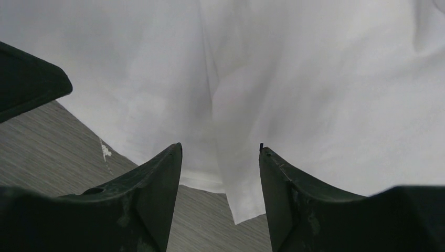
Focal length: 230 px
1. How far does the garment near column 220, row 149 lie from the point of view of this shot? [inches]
6.8 in, roughly.
